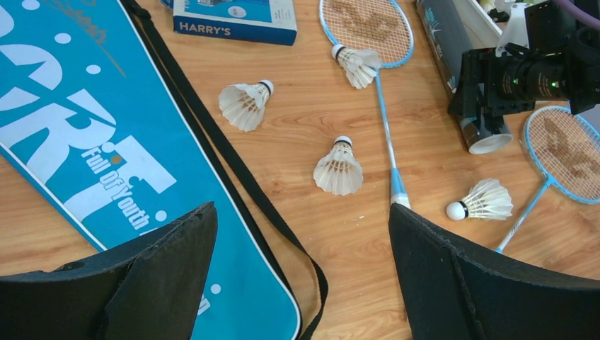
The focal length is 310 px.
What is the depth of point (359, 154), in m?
0.464
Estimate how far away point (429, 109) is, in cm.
54.7
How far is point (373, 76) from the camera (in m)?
0.521
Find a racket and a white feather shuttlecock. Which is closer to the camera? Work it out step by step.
Racket: pixel (365, 25), depth ≈ 58.9 cm
White feather shuttlecock: pixel (486, 205), depth ≈ 43.6 cm
Depths: 43.6 < 58.9
Answer: white feather shuttlecock
